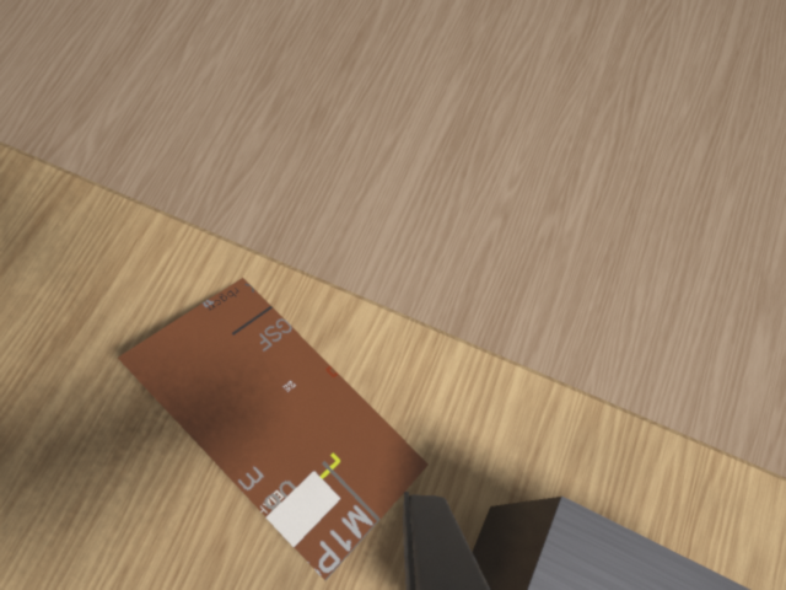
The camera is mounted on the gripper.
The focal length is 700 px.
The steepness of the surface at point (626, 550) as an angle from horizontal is 0 degrees.
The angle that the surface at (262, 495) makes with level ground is 22 degrees.
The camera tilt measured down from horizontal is 70 degrees.
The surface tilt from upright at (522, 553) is 0 degrees.
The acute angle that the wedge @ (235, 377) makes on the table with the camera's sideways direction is 44 degrees.
